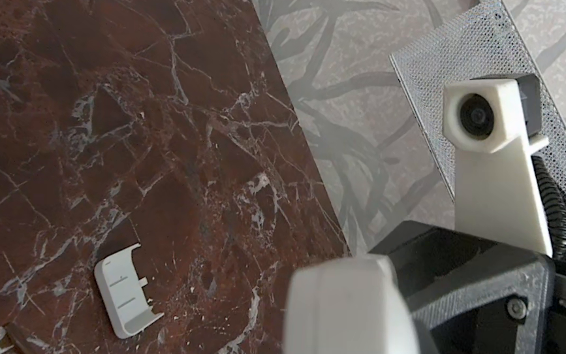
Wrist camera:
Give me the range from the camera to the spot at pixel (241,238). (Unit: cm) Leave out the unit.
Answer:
51.4
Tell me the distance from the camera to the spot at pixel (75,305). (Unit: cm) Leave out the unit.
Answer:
34.3
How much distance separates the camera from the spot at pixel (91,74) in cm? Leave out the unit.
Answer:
41.7
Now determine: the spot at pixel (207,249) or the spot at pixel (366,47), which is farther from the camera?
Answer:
spot at pixel (366,47)
